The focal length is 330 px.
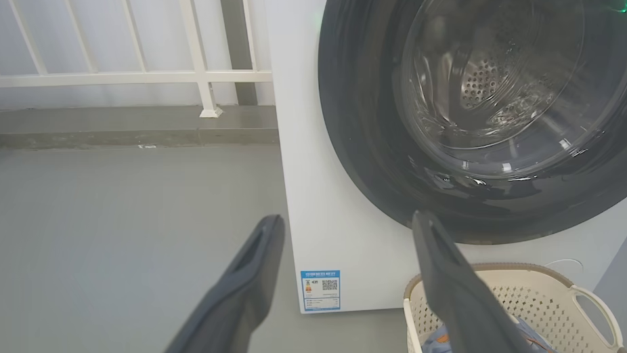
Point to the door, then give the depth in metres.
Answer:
[358, 96], 0.364 metres

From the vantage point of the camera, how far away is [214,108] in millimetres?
1152

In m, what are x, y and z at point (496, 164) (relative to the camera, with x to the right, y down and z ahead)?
(0.264, -0.017, 0.456)

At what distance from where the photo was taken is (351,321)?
1.959 feet

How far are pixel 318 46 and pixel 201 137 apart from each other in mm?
852

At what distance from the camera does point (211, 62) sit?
110.7 cm

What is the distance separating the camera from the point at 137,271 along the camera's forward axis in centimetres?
73.1

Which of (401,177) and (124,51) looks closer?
(401,177)

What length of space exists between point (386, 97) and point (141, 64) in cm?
98.3

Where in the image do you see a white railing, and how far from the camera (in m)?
(95,75), 1.113 m

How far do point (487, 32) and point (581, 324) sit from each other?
1.441 feet

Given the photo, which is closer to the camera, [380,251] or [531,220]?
[531,220]

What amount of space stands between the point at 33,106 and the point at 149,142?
0.481 m

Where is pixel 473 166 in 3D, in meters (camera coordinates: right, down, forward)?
(0.229, -0.014, 0.458)

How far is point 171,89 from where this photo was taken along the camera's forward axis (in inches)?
47.59

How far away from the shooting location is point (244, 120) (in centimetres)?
111.9

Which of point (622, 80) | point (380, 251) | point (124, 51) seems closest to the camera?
point (622, 80)

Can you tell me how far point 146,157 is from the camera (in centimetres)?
110.3

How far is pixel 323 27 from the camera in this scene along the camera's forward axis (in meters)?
0.326
